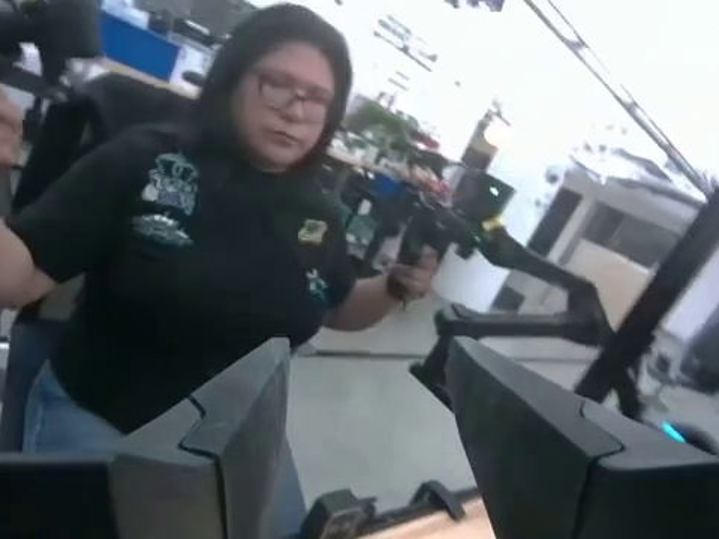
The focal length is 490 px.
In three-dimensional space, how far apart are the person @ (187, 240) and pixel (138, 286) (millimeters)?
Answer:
86mm
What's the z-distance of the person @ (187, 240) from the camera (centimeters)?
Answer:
61.7cm
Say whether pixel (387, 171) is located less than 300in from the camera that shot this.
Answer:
Yes
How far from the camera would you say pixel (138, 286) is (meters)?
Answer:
0.602m
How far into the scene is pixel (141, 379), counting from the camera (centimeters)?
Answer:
65.0cm
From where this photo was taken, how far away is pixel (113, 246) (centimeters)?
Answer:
59.5cm
